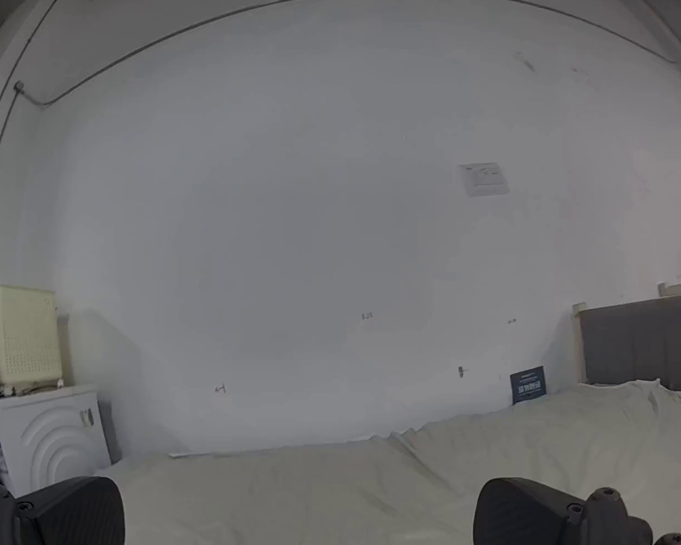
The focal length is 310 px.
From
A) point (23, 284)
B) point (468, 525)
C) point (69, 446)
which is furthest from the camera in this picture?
point (23, 284)

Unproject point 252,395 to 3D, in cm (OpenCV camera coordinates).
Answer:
(-34.7, 48.6, 114.7)

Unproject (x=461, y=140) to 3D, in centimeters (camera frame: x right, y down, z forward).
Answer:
(58.8, -64.3, 138.7)

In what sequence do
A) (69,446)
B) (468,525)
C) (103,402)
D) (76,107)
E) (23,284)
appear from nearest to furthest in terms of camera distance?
(468,525)
(69,446)
(103,402)
(23,284)
(76,107)

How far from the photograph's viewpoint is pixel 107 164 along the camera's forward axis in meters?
1.434

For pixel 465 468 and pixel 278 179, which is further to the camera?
pixel 278 179

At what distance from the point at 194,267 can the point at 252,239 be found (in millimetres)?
286

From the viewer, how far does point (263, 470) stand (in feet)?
2.602

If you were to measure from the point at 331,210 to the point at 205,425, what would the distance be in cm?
105.6

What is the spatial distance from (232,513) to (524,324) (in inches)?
49.84

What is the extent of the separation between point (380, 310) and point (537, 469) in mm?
799

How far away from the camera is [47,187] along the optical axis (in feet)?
4.719

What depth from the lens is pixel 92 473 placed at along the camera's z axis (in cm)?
81.9

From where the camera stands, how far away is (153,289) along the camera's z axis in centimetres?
125.8

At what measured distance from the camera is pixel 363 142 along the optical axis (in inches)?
54.53

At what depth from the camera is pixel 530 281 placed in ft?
4.063

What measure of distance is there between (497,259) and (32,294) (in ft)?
6.868

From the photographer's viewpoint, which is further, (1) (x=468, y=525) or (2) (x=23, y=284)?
(2) (x=23, y=284)

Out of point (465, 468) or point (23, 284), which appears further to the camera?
point (23, 284)

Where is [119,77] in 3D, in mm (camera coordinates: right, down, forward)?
(-1492, -1514, 1636)

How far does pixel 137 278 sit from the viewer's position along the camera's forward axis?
1.273 metres

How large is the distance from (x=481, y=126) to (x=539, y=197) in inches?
17.36

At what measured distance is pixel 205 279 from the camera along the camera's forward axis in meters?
1.263
